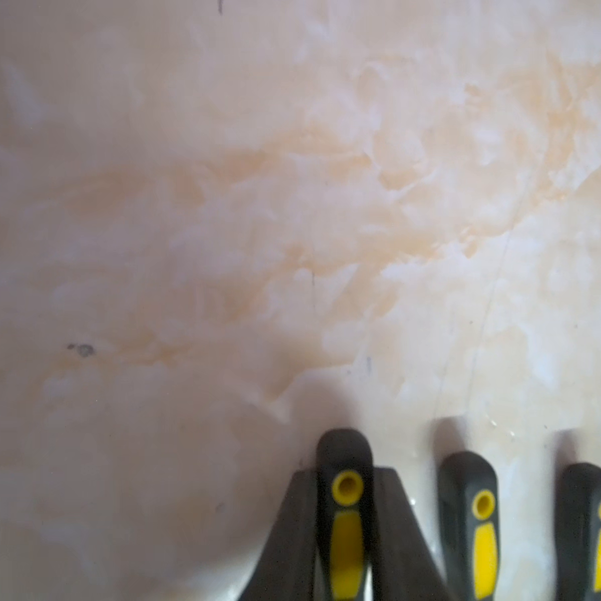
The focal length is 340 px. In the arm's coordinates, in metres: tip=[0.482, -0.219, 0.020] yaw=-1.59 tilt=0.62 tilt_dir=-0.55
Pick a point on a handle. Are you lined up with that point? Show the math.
Handle: at (585, 506)
Where the gripper would land if it went straight down: (342, 487)
Error right in the image ≈ 0.090 m
Error up in the image ≈ -0.018 m
Image right, in the arm's axes = (cos(yaw), sin(yaw)) = (cos(-1.59), sin(-1.59)) = (-0.019, -1.000)
Image up, in the arm's axes = (-sin(yaw), cos(yaw)) = (1.000, -0.019)
Move = error right * image right + error up * image up = 0.090 * (-0.019, -1.000) + (-0.018) * (1.000, -0.019) = (-0.020, -0.090) m
Target = tip + move = (0.482, -0.219) + (-0.020, -0.090) = (0.462, -0.309) m
Length of the move = sqrt((-0.020)^2 + (-0.090)^2) = 0.092 m
Lined up (within 0.02 m)? 0.092 >= 0.02, so no
